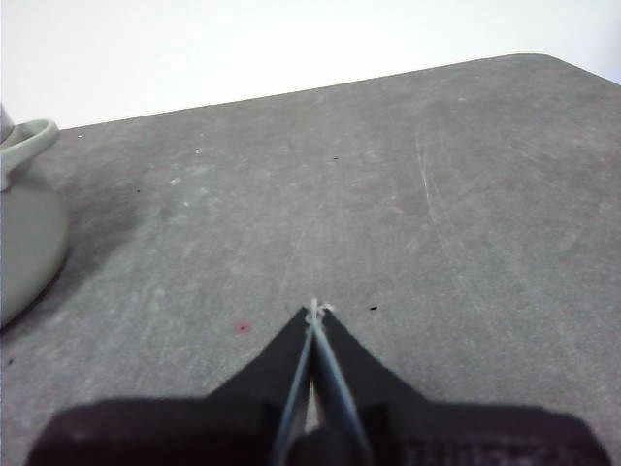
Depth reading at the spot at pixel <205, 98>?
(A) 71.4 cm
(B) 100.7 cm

A

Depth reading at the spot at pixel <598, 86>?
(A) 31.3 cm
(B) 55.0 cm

B

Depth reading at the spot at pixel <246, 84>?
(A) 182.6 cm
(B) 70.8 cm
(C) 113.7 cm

B

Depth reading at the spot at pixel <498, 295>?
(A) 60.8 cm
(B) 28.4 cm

B

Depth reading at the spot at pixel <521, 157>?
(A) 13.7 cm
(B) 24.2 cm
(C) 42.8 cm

C

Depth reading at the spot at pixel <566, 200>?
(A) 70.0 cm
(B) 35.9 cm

B

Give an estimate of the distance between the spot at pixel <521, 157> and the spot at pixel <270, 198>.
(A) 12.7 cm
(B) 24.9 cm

B

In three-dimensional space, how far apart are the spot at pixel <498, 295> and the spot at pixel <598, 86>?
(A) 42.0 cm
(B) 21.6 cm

A

